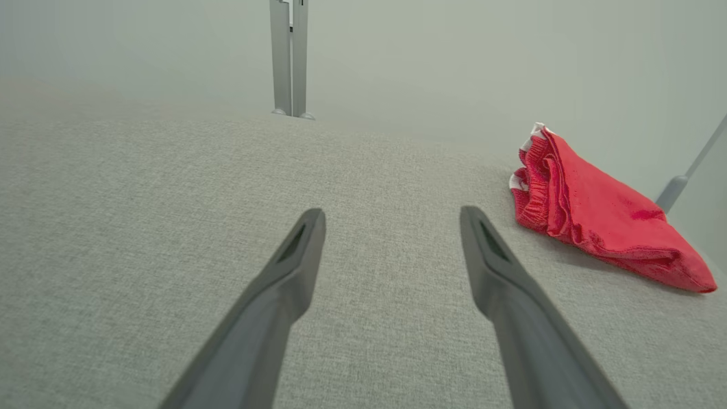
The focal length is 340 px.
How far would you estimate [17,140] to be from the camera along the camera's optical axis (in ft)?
1.078

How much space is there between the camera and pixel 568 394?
5.6 cm

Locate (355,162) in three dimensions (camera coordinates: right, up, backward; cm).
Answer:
(-0.8, 4.6, -36.6)

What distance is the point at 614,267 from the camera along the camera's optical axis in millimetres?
282

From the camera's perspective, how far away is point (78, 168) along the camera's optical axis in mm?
300

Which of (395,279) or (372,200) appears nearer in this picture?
(395,279)

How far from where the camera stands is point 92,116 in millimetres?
385

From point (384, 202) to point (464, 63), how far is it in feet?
1.718

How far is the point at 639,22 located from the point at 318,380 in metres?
0.841

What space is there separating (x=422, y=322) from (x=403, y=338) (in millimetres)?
18

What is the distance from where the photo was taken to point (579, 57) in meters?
0.662

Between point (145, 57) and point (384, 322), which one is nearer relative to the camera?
point (384, 322)

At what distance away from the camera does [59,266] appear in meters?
0.220

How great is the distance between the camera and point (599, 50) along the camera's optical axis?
2.131 ft

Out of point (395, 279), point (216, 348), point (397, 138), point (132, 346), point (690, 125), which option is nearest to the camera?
point (216, 348)

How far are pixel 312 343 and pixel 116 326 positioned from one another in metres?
0.110

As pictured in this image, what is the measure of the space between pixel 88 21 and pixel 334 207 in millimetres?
844

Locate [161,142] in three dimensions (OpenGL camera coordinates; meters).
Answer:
(-0.205, 0.064, -0.349)

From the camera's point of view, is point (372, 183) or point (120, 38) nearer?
point (372, 183)

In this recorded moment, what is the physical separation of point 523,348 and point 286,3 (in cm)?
77.1

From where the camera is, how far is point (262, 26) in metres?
0.705

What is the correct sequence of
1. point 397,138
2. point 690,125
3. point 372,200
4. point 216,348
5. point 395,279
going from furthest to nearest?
point 690,125 → point 397,138 → point 372,200 → point 395,279 → point 216,348

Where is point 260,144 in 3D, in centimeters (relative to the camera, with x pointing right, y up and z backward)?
(-11.2, 6.5, -37.1)
